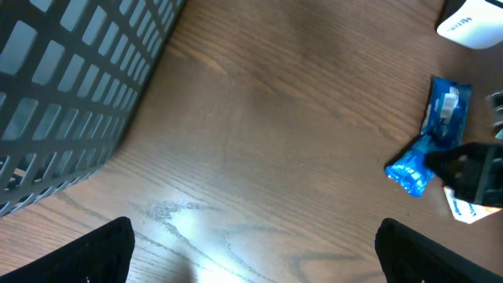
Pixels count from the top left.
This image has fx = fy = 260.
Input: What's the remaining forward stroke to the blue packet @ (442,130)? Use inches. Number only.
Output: 11
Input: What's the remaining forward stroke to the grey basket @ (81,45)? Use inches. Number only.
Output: 5
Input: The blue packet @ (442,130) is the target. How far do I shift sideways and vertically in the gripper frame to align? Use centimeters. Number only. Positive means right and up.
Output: [28, -8]
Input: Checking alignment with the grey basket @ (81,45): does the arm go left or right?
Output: left
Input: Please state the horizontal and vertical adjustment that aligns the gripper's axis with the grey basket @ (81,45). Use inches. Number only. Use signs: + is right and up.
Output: [-5, 2]
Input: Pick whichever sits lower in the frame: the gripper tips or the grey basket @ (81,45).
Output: the gripper tips
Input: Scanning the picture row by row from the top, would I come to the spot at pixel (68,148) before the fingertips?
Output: yes
